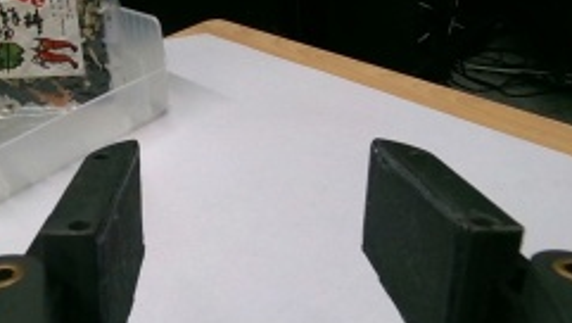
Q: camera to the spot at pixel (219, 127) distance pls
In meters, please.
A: Estimated at 0.482 m.
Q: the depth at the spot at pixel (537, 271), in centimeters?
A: 7.0 cm from the camera.
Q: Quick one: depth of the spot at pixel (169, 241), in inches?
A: Maybe 14.1 in.
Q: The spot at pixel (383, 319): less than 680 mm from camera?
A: yes
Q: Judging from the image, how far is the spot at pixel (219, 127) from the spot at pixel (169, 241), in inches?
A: ~6.0 in
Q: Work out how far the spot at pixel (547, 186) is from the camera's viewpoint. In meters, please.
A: It's roughly 0.394 m from the lens.
